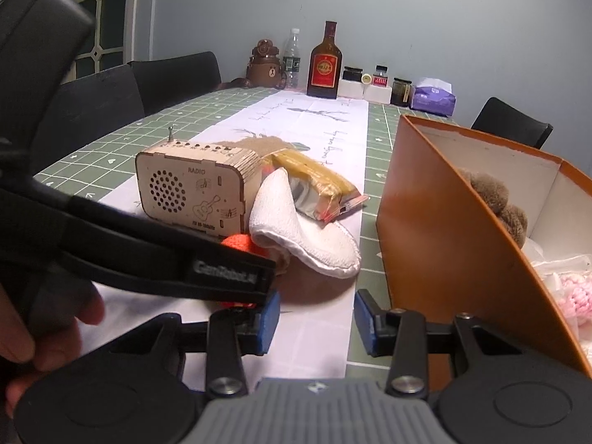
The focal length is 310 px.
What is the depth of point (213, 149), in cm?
25.2
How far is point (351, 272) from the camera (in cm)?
23.2
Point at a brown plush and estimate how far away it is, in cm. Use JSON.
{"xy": [491, 190], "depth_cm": 16.2}
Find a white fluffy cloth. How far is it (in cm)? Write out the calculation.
Position in the image: (298, 231)
Endpoints: (256, 197), (340, 278)
Span in the image = sqrt((340 - 256)^2 + (278 - 197)^2) = 117 px
Physical span ≈ 8.9 cm
Distance = focal length * physical span / span in the image = 310 * 8.9 / 117 = 23.6 cm
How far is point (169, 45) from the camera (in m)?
1.05
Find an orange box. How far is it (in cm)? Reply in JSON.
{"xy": [450, 260], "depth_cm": 14.3}
